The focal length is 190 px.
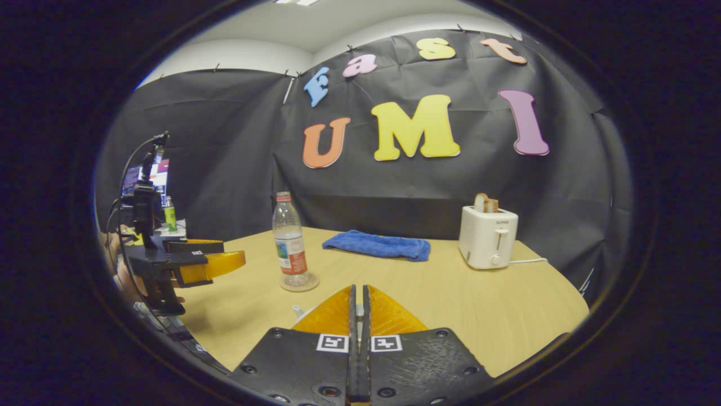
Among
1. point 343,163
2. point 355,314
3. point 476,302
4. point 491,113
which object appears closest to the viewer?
point 355,314

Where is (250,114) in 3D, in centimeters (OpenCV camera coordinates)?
(-81.8, -77.3, 95.0)

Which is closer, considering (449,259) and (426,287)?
(426,287)

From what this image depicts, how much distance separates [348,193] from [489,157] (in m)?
0.61

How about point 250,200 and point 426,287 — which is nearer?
point 426,287

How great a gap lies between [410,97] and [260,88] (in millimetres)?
1194

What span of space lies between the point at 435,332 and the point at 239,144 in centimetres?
136.7

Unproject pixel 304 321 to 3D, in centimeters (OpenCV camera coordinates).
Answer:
(-3.5, 7.8, 8.4)

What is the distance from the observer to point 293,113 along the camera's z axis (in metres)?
1.03

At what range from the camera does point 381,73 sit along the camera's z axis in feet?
2.26

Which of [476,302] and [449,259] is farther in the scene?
[449,259]

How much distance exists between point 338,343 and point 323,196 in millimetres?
855

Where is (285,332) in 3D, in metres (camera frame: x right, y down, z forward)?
(-0.039, 0.072, 0.063)

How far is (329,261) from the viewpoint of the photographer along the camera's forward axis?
483mm

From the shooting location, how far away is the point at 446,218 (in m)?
0.60

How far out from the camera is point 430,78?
55.7 centimetres

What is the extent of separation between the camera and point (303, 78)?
1024 mm

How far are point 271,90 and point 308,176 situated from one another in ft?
3.19

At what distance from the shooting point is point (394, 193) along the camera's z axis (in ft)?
2.28

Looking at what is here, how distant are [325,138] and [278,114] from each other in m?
0.64

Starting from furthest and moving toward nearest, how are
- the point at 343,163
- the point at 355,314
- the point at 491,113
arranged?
1. the point at 343,163
2. the point at 491,113
3. the point at 355,314

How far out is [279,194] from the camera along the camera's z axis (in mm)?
333

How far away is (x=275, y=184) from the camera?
1.07 metres
